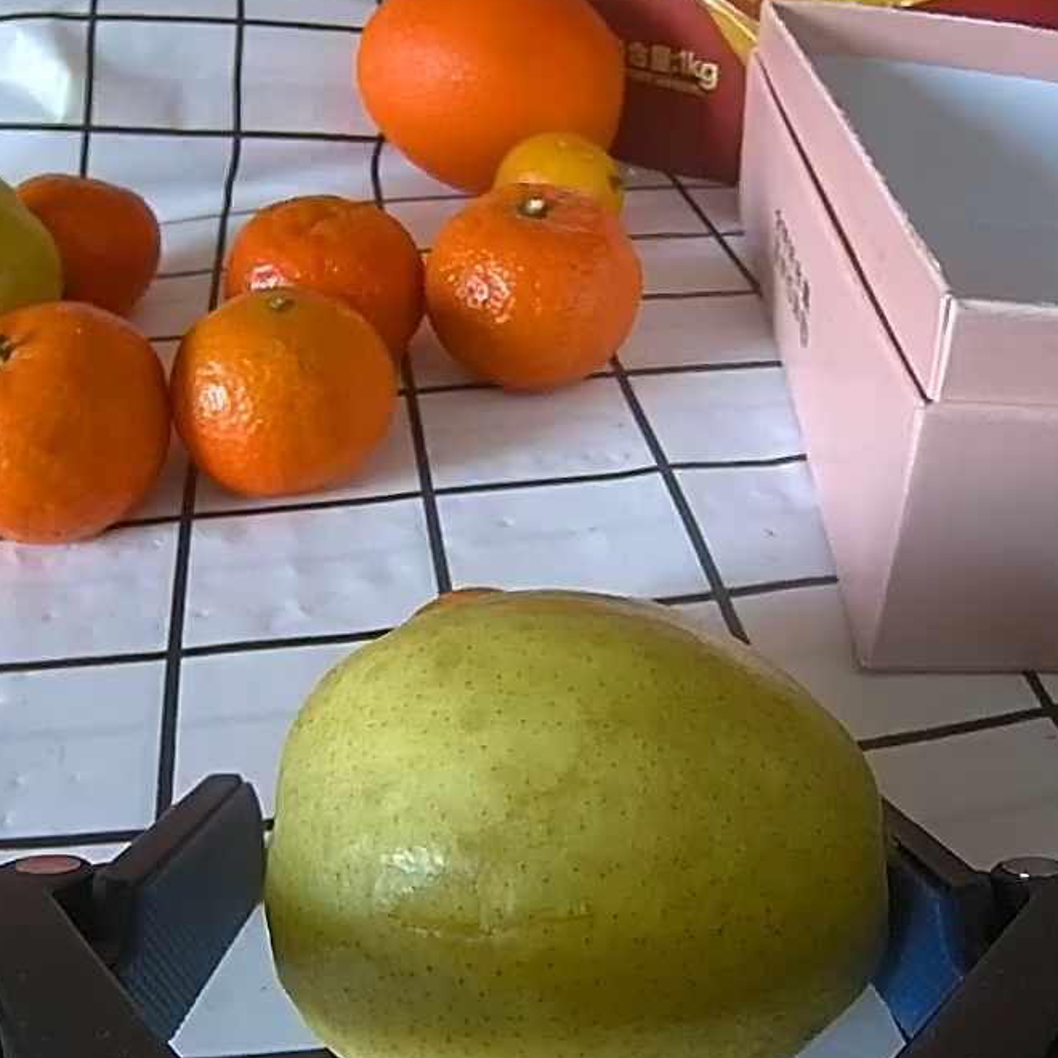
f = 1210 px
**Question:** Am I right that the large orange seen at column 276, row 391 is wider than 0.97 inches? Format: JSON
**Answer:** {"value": true}

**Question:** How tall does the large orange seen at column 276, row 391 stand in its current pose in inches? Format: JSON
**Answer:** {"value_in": 1.4}

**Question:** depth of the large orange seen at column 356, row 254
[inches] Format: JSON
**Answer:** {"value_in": 9.8}

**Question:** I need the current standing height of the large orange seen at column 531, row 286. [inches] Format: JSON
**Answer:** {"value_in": 1.5}

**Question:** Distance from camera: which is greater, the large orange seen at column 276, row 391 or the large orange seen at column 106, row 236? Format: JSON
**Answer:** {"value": "large orange seen at column 106, row 236"}

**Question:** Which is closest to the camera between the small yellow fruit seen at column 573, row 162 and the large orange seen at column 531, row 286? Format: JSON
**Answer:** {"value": "large orange"}

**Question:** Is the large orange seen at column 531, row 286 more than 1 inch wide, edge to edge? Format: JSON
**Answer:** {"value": true}

